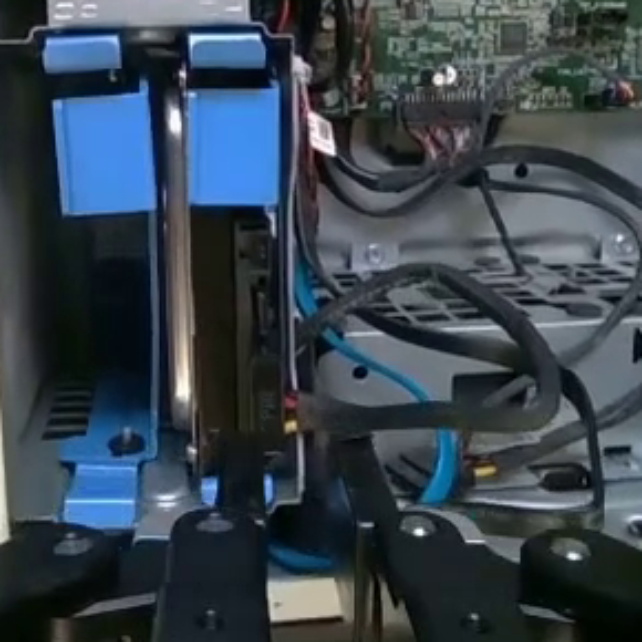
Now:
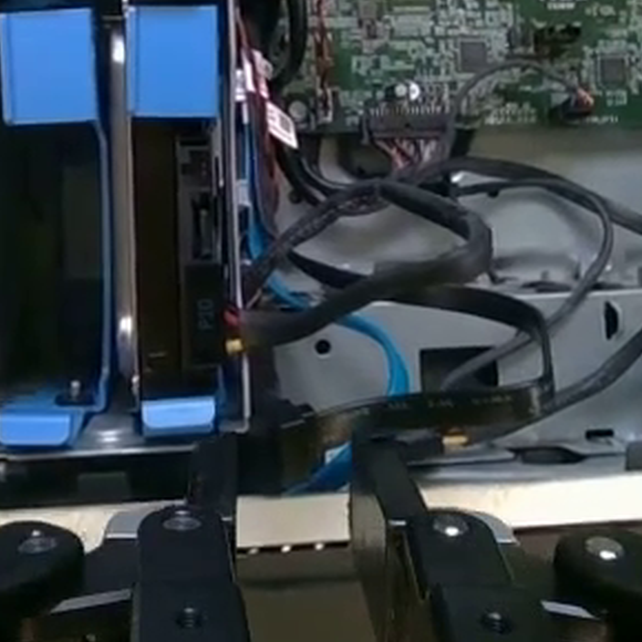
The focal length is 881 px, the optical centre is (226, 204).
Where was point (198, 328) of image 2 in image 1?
[258, 415]
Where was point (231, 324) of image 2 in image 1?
[289, 407]
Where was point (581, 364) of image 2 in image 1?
[605, 388]
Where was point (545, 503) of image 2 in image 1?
hidden
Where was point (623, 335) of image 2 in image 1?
out of view
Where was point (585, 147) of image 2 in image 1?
[618, 128]
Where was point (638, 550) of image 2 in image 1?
on the gripper
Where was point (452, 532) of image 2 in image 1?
on the gripper
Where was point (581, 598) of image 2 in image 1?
on the gripper
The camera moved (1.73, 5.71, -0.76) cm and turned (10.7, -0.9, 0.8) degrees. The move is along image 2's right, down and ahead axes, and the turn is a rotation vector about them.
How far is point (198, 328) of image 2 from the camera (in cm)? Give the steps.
In image 1: (258, 415)
Lens distortion: small
With the camera's turn undone = (258, 415) rotated by (-10.7, 0.9, -0.8) degrees = (279, 599)
Parallax in y = 599 - 328 = 271 px
Pixels from centre = 599 - 204 = 395 px
Depth = (focal length * move down - pixels from centre * move ahead) / parallax = (881 * 5.71 - 395 * (-0.76)) / 271 = (5030.51 - (-300.2)) / 271 = 5330.71 / 271 = 19.7 cm
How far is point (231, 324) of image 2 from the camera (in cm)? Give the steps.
In image 1: (289, 407)
Lens distortion: small
With the camera's turn undone = (289, 407) rotated by (-10.7, 0.9, -0.8) degrees = (312, 590)
Parallax in y = 590 - 324 = 266 px
Pixels from centre = 590 - 204 = 386 px
Depth = (focal length * move down - pixels from centre * move ahead) / parallax = (881 * 5.71 - 386 * (-0.76)) / 266 = (5030.51 - (-293.36)) / 266 = 5323.87 / 266 = 20.0 cm
